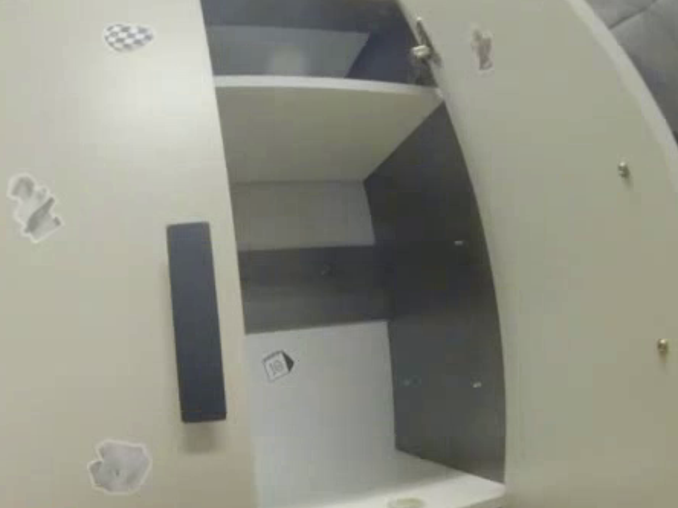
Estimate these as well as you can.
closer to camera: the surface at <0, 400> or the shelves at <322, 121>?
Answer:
surface at <0, 400>
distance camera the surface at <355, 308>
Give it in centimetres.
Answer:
72.3
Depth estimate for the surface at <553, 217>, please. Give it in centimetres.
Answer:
41.0
